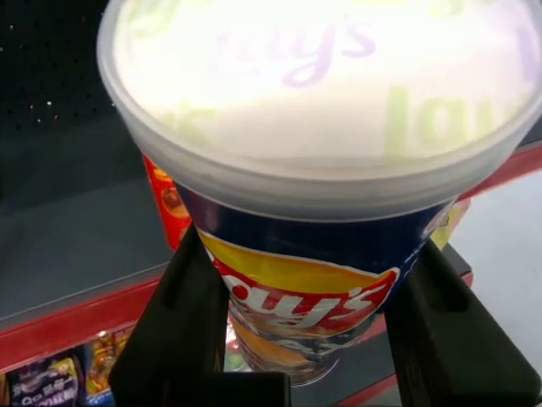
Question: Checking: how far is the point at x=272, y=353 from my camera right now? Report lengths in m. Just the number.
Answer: 0.102

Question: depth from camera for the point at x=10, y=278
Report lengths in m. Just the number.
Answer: 0.356

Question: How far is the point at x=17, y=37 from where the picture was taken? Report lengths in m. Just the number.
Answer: 0.439

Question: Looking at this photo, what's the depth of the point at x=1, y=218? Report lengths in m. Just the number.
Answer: 0.408

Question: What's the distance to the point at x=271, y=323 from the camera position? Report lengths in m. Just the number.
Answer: 0.083

